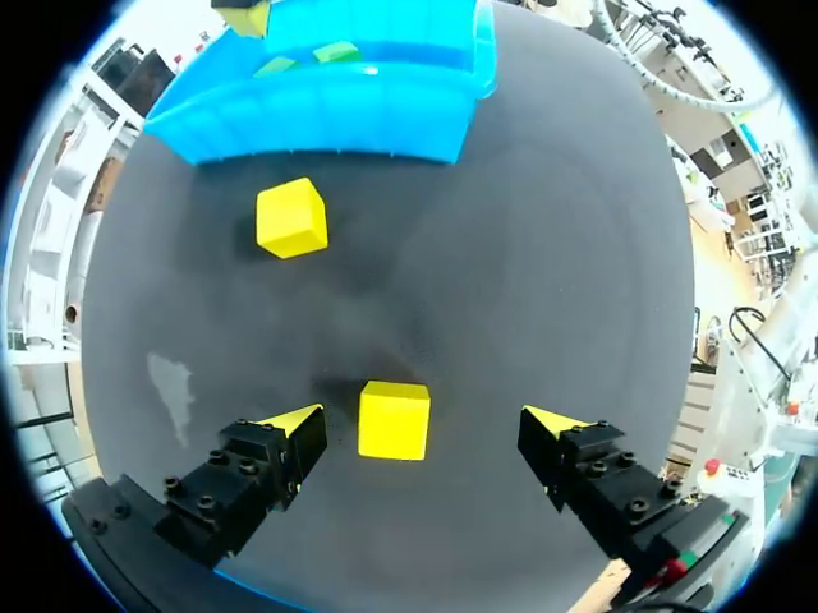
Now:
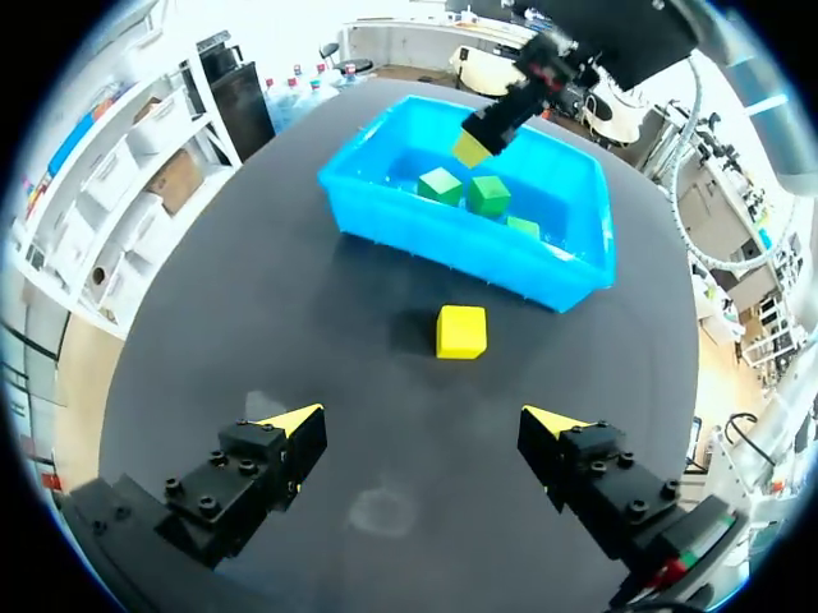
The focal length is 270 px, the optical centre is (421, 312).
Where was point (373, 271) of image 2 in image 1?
[220, 188]
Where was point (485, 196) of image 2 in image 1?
[322, 60]
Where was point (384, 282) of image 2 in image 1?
[228, 195]
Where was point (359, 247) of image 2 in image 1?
[211, 171]
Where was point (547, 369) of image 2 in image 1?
[442, 241]
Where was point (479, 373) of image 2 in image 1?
[336, 265]
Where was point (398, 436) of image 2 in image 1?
[257, 366]
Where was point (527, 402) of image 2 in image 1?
[414, 294]
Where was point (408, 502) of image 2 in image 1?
hidden
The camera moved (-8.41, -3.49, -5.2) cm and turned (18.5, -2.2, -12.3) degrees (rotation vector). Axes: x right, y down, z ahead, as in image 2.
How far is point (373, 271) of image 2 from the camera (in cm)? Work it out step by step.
Same point in image 1: (220, 188)
Lens distortion: too large to triangulate
Estimated depth ≈ 22.6 cm
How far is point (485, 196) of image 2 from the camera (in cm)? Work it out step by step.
Same point in image 1: (322, 60)
Lens distortion: too large to triangulate
Estimated depth ≈ 21.9 cm
